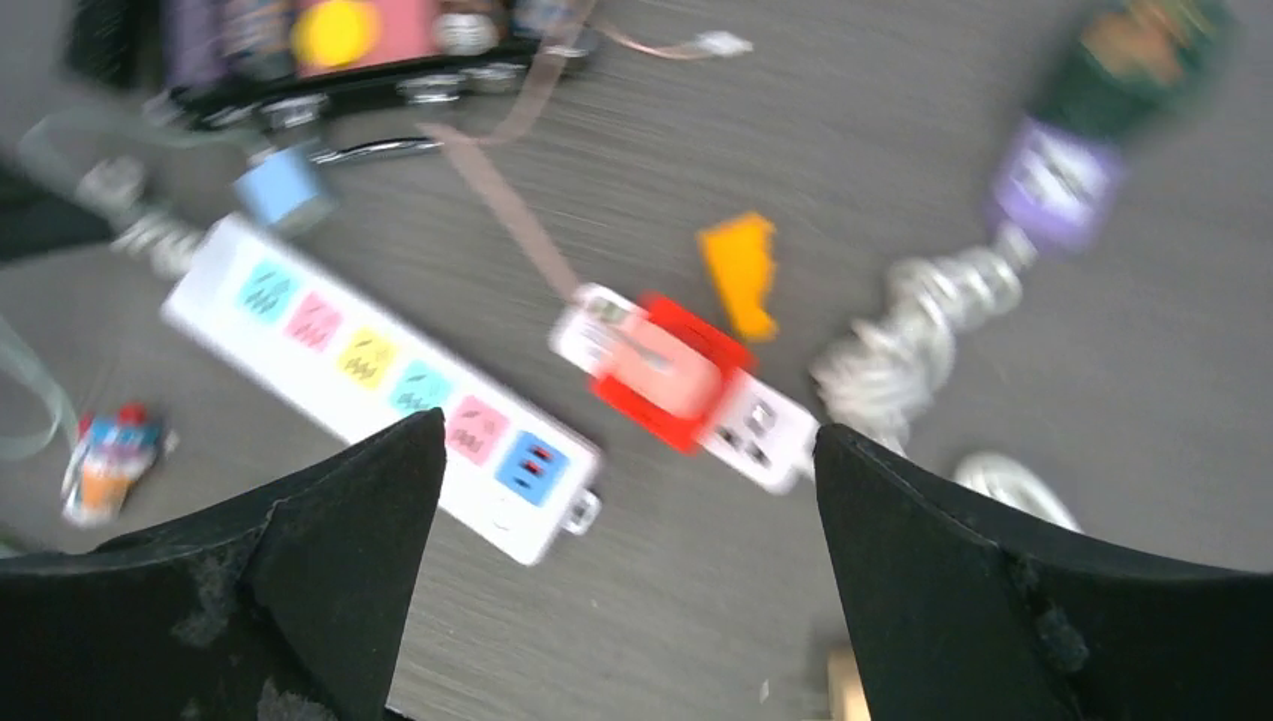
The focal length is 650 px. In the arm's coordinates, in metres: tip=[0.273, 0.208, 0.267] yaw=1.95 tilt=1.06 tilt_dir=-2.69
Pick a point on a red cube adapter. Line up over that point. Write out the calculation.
Red cube adapter: at (667, 368)
Going straight down, the gripper lands at: (687, 459)
Error right in the image ≈ -0.001 m
Error up in the image ≈ 0.034 m
Image right, in the arm's axes = (cos(yaw), sin(yaw)) = (cos(1.95), sin(1.95)) = (-0.370, 0.929)
Image up, in the arm's axes = (-sin(yaw), cos(yaw)) = (-0.929, -0.370)
Move = error right × image right + error up × image up = -0.001 × (-0.370, 0.929) + 0.034 × (-0.929, -0.370) = (-0.031, -0.014) m
New position = tip + move = (0.273, 0.208) + (-0.031, -0.014) = (0.242, 0.194) m
Distance to move = √((-0.031)² + (-0.014)²) = 0.034 m
Lined up to begin with (within 0.02 m)? 0.034 ≥ 0.02, so no
